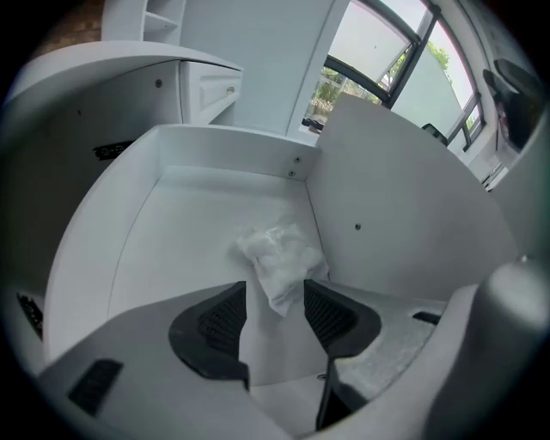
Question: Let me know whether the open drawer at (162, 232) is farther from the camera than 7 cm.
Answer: yes

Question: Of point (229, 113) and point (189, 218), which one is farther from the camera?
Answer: Point (229, 113), it's more distant.

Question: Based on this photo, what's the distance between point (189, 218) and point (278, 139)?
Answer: Close to 18.9 cm.

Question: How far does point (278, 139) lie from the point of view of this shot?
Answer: About 20.0 cm from the camera.

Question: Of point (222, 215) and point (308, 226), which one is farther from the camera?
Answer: Farther: point (308, 226)

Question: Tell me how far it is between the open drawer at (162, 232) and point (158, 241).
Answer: roughly 1.5 cm

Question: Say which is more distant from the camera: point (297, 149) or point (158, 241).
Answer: Point (297, 149) is deeper.

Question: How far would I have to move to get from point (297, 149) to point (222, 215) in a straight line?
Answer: Straight line: 17.3 cm.

